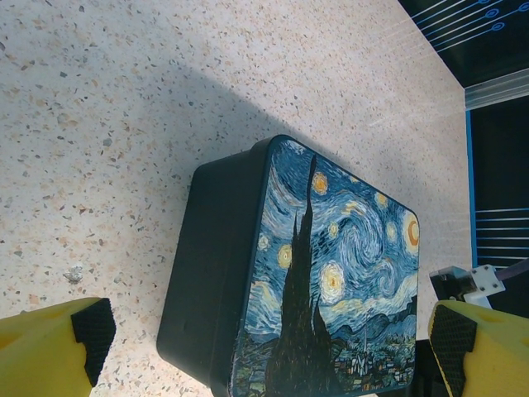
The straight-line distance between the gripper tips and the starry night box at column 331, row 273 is 0.091 metres.
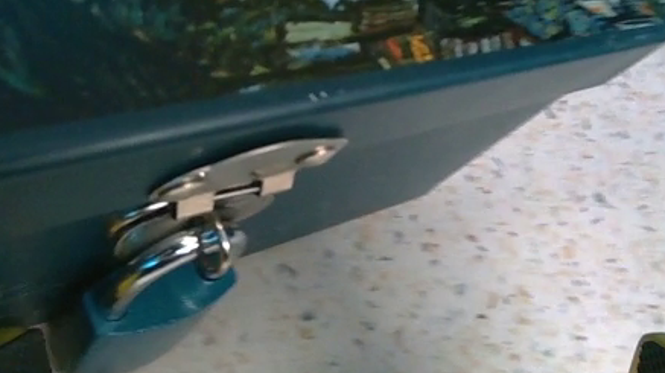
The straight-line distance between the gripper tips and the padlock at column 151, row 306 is 0.029 metres.
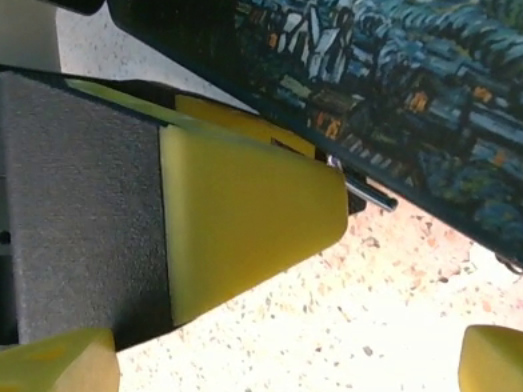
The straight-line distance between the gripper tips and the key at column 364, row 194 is 0.061 metres.
